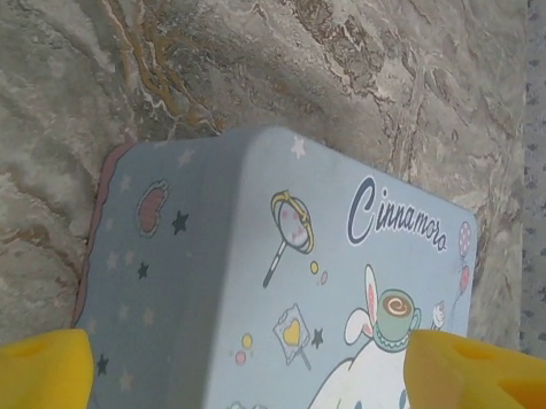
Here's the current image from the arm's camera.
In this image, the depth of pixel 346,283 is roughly 146 mm.
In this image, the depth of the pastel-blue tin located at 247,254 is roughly 111 mm.
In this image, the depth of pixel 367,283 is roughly 155 mm.
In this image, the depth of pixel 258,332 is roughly 116 mm.
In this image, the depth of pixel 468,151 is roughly 438 mm.
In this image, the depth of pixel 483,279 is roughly 483 mm.
